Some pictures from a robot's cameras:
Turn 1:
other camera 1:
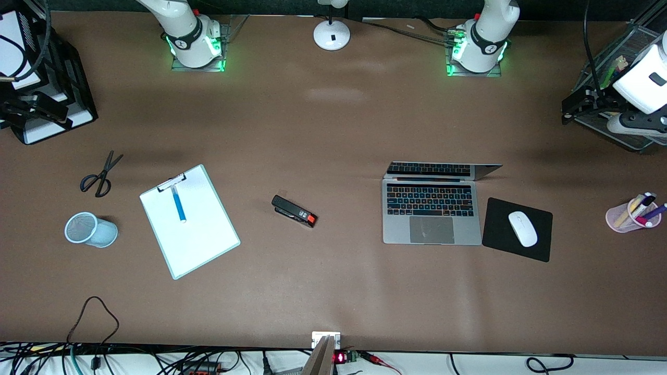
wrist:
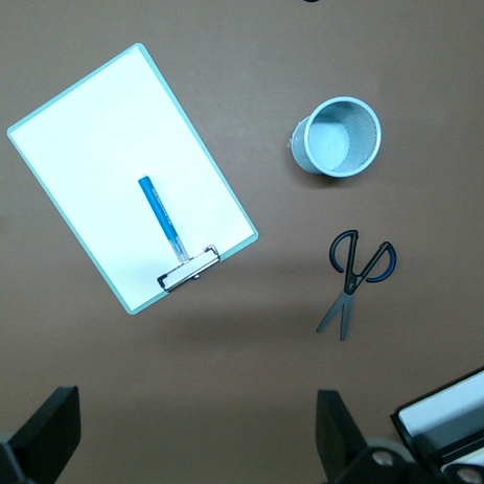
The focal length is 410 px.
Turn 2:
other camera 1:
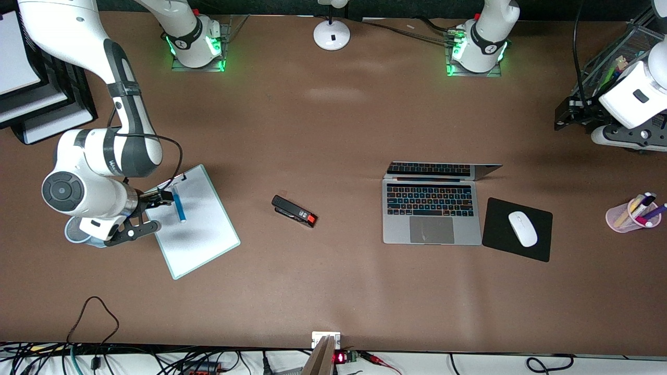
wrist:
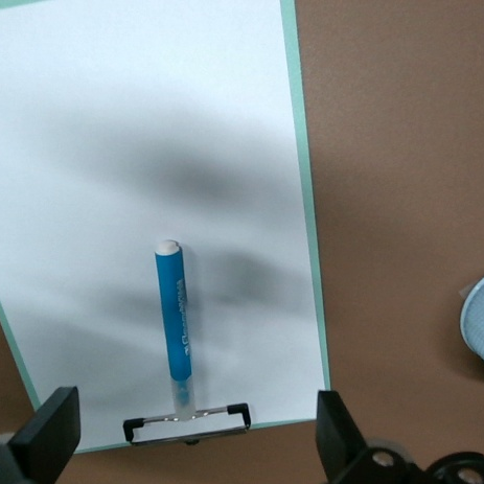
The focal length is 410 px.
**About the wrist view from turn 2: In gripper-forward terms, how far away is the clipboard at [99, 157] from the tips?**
9.4 cm

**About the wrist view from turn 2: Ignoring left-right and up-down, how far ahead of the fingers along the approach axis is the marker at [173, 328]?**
10.5 cm

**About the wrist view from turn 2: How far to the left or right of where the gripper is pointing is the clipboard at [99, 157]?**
6.6 cm to the left

